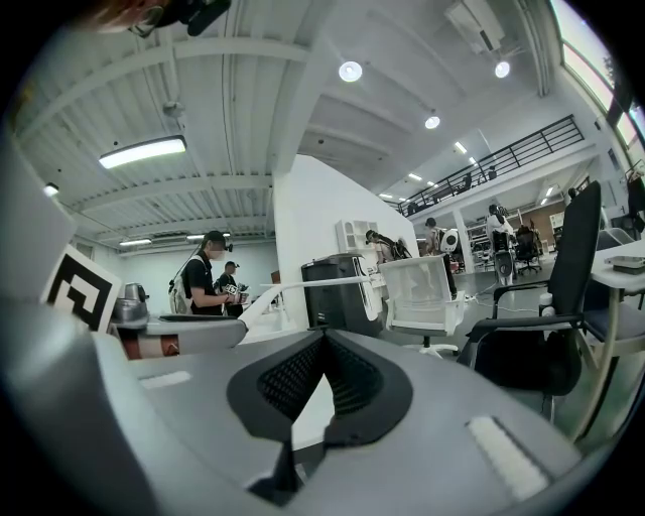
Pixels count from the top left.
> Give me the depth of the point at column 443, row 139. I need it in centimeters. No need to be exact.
The camera is 347 centimeters from the point at column 443, row 139.
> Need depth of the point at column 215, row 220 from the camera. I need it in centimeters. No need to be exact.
332 centimeters from the camera.
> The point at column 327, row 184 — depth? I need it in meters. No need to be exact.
Maybe 3.08 meters.
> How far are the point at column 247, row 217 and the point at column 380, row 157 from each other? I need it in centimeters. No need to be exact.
It's about 576 centimeters.
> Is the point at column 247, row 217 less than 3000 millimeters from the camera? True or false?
false
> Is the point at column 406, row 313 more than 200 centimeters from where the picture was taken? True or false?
false
